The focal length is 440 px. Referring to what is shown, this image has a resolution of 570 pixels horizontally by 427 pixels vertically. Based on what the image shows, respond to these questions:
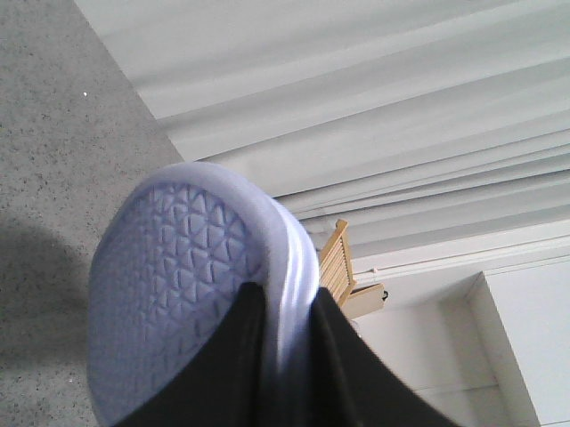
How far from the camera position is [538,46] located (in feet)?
2.192

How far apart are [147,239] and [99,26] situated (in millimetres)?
496

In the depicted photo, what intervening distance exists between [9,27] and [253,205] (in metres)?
0.383

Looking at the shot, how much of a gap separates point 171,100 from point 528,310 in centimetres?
140.8

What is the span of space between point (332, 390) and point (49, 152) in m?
0.411

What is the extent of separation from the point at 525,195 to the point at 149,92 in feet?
2.977

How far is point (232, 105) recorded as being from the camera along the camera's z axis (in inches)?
28.04

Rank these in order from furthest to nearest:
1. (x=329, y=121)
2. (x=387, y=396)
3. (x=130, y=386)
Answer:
(x=329, y=121) → (x=130, y=386) → (x=387, y=396)

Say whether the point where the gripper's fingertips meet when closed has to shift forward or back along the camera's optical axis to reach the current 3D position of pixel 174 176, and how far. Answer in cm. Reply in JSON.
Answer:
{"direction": "forward", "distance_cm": 2.7}

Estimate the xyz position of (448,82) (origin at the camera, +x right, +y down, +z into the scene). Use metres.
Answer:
(0.259, -0.181, 0.703)

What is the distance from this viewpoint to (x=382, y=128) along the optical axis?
806 millimetres

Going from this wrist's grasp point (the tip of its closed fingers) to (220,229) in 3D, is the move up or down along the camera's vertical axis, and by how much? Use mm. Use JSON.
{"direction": "up", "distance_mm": 23}

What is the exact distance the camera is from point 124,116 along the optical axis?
22.99 inches

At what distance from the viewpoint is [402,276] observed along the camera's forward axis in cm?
145.1

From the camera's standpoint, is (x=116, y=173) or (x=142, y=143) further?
(x=142, y=143)

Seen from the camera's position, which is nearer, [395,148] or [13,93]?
[13,93]

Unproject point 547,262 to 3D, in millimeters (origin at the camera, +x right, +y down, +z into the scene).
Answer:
(889, 228, 1507)

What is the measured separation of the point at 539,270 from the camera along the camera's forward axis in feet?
4.984

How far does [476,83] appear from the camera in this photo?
2.392 feet

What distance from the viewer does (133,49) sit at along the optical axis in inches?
23.52

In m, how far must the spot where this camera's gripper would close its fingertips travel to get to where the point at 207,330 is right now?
0.023

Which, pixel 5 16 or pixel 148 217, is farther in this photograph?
pixel 5 16

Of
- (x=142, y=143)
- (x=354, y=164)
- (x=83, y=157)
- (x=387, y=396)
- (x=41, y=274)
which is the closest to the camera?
(x=387, y=396)

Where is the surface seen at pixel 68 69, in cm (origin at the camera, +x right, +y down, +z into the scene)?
(-23.1, -13.4, 47.0)

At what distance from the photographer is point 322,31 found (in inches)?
24.26

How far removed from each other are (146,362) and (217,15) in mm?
527

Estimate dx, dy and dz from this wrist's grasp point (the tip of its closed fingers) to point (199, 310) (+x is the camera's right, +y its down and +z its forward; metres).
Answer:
(-0.024, 0.000, 0.009)
